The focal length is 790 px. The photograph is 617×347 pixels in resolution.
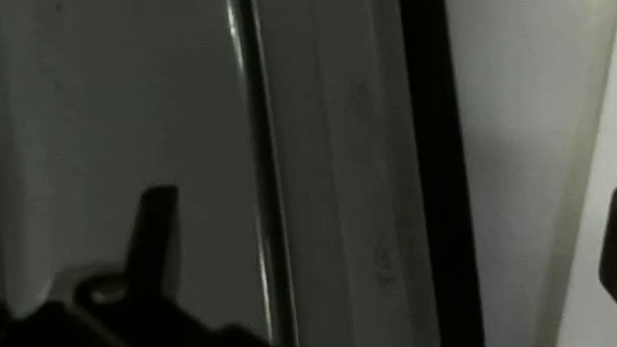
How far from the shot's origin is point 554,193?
330mm

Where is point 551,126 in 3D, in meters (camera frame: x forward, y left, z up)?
(0.344, -0.102, 0.020)

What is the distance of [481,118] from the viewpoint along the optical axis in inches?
14.60

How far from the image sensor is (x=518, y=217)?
0.338 meters

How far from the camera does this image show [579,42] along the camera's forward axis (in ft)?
1.149

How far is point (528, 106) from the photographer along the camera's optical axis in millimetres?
356

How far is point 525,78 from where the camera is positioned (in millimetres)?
362

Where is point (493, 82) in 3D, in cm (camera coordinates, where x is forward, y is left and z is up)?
(37.3, -8.5, 4.3)

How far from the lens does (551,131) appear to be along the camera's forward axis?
34.3 cm

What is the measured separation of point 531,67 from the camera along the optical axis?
0.362 metres

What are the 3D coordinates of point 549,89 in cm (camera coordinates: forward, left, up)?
(35.1, -10.4, 3.7)

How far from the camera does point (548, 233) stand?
0.324 metres
